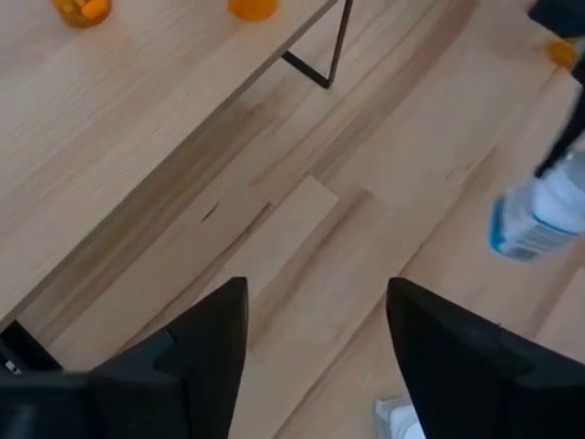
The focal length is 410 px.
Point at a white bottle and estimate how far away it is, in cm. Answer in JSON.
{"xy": [541, 213], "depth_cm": 25.8}
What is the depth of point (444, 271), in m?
0.403
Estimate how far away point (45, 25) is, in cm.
28.9
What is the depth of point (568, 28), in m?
0.206
